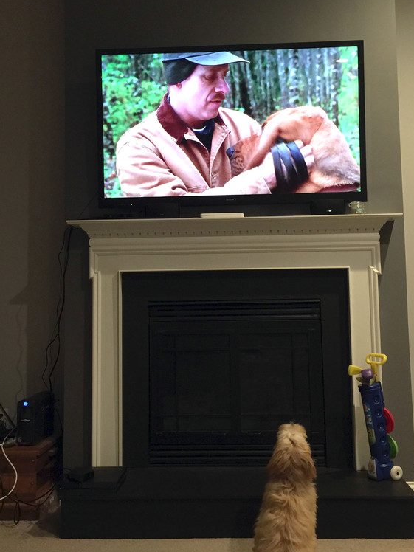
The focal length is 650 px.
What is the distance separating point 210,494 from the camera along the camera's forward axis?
2.58m

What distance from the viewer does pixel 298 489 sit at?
7.04 feet

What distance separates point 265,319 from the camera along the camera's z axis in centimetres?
297

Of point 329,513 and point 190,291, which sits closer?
point 329,513

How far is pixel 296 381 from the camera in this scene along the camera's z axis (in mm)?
2950

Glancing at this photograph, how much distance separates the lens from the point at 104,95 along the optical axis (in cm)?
294

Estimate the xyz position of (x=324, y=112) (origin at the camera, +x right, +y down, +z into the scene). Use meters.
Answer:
(0.52, -0.73, 2.87)

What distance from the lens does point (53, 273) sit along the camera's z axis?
3327 millimetres

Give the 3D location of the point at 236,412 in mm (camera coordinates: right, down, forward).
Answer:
(132, 606, 2955)

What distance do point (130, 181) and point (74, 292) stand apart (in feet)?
1.90

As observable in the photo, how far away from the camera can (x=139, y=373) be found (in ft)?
9.76

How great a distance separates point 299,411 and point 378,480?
1.44 ft

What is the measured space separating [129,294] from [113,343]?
0.77ft

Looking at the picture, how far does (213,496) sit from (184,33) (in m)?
2.04

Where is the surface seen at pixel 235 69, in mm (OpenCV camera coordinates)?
(130, -931, 2903)

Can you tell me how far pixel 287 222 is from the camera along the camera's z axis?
284 cm

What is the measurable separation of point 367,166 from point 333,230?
35 cm

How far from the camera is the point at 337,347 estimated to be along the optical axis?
293 centimetres

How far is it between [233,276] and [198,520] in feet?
3.39

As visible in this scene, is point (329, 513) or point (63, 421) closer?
point (329, 513)
